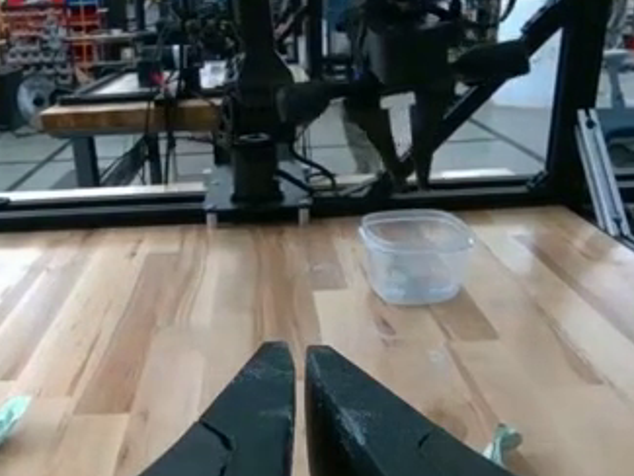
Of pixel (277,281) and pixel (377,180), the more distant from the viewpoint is pixel (377,180).
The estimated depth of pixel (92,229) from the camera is 72.7 centimetres.
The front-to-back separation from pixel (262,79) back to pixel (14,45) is 268.8 centimetres.
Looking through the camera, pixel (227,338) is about 48.4 centimetres away.
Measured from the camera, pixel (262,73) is 69.6 centimetres away.
